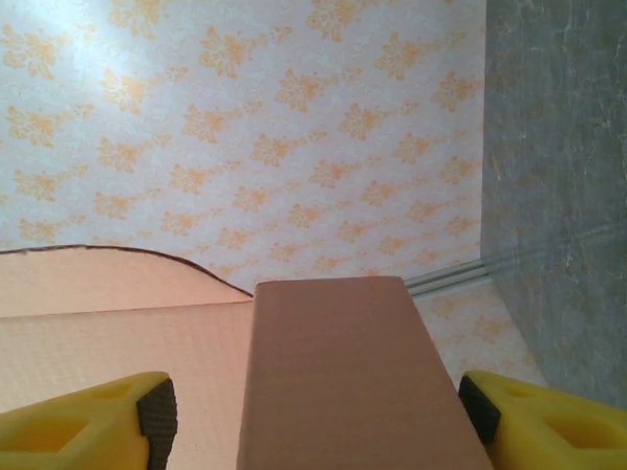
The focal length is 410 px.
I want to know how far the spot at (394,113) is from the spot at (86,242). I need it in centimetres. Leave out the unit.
49.8
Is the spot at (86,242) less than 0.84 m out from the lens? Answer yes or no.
Yes
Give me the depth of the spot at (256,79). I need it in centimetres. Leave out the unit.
47.3
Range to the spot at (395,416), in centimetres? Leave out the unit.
7.3
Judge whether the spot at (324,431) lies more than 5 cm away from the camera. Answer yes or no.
Yes
